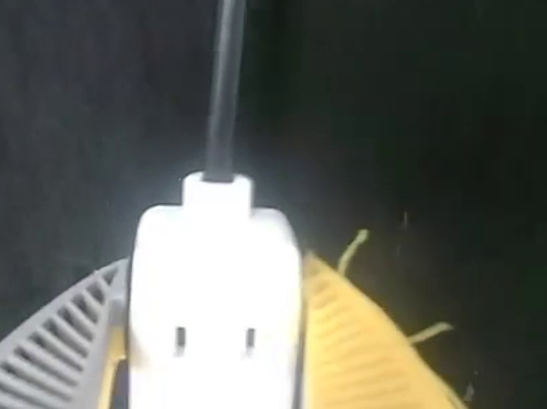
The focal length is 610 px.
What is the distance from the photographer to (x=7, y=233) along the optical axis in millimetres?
127

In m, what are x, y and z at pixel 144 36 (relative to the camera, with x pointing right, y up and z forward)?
(-0.025, 0.032, 0.115)

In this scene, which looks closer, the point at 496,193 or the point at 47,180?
the point at 47,180

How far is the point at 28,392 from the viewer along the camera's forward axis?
8.8cm

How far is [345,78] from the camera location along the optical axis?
0.418ft

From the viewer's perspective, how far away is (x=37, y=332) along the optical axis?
0.326ft

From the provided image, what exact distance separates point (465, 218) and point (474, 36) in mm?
42

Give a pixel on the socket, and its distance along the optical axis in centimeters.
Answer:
(213,343), 11.2 centimeters

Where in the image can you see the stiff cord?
[231,28]

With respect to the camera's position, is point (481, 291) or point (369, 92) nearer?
point (369, 92)

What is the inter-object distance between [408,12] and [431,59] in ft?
0.038

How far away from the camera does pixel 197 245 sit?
0.361 ft

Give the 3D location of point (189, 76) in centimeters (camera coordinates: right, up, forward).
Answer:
(-1.7, 2.5, 11.9)

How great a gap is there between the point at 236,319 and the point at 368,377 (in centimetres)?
2.5

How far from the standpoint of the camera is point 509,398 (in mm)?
173

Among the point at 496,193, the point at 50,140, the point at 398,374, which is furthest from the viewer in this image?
the point at 496,193

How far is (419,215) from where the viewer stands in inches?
5.76

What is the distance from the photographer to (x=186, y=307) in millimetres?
109

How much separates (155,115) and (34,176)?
0.029 meters
